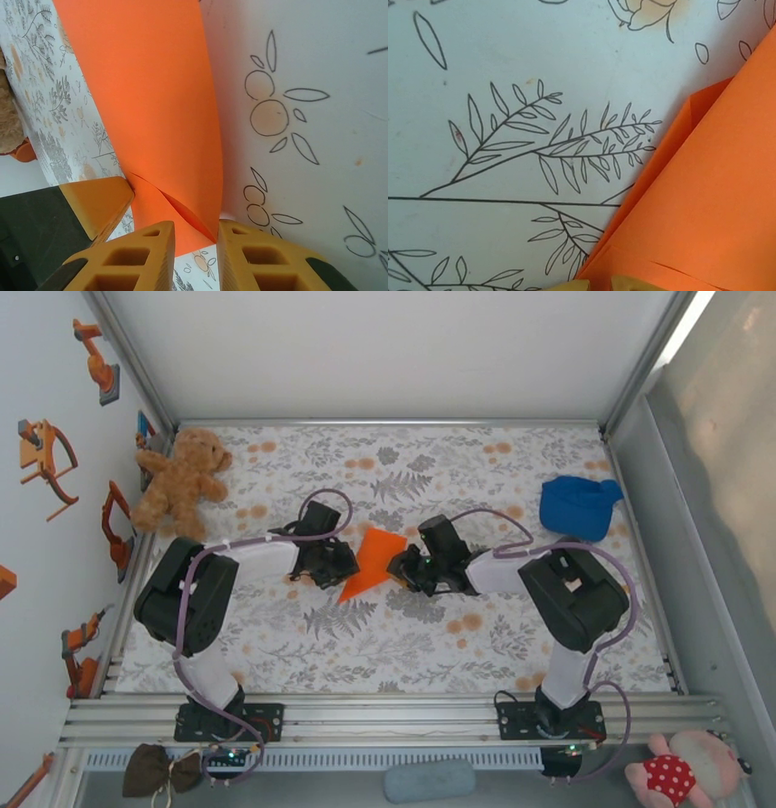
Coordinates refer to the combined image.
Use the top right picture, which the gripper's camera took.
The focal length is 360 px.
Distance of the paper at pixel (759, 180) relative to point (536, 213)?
6.9 cm
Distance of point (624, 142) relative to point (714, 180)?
3.2 cm
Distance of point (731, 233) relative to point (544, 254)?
6.0 cm
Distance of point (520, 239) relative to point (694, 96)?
5.5 cm
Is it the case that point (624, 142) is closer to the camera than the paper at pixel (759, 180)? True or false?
true
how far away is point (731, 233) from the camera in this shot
10.7 cm
